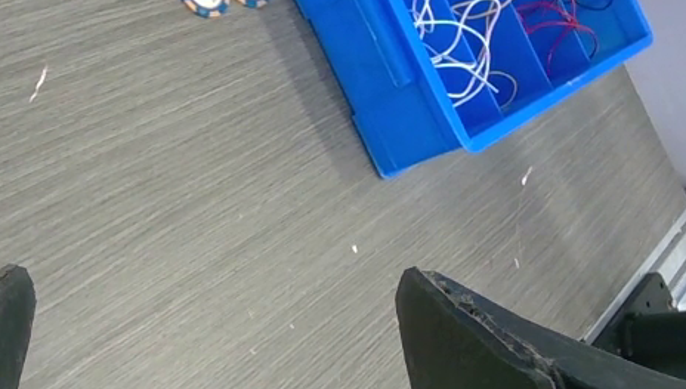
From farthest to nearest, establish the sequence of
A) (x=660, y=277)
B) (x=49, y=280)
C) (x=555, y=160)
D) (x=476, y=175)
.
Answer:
(x=660, y=277) → (x=555, y=160) → (x=476, y=175) → (x=49, y=280)

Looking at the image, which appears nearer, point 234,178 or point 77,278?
point 77,278

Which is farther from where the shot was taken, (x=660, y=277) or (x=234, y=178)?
(x=660, y=277)

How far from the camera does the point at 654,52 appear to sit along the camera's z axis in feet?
2.772

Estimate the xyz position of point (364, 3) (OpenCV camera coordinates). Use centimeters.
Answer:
(1.3, -13.1, 45.0)

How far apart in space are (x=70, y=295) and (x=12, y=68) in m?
0.130

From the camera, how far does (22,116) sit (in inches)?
12.96

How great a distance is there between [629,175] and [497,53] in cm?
26.5

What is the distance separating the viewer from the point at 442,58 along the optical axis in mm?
519

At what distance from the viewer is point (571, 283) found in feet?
2.088

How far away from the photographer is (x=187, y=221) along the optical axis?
0.382m

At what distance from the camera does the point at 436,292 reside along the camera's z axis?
13.0cm

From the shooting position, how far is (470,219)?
561 mm

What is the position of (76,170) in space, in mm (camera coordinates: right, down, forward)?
(-151, -14, 343)

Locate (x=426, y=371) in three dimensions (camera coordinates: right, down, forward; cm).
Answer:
(1.6, 3.6, 13.3)

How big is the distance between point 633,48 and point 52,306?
562mm

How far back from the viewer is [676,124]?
84.8 cm

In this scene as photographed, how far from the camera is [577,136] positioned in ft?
2.328

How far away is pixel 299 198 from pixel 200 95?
98mm

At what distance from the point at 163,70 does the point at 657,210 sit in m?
0.610

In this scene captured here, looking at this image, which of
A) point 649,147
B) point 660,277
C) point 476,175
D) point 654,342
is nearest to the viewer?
point 476,175

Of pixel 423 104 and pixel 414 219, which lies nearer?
pixel 423 104

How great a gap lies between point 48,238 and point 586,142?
57.4 cm
